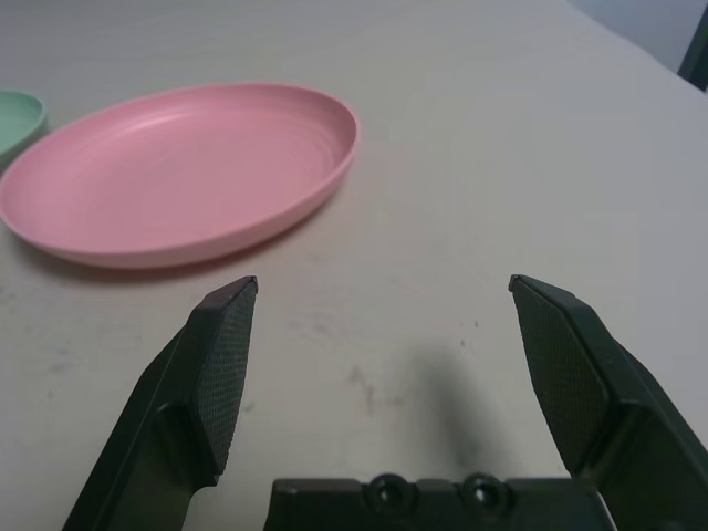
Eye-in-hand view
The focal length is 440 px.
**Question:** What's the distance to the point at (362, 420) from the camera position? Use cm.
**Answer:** 14.3 centimeters

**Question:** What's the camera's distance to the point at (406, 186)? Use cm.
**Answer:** 24.4 centimeters

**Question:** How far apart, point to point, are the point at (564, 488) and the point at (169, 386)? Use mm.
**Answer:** 68 millimeters

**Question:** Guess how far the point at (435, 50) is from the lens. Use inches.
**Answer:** 16.3 inches

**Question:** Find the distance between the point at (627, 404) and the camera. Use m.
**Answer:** 0.074 meters

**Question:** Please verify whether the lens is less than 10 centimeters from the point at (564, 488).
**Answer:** yes

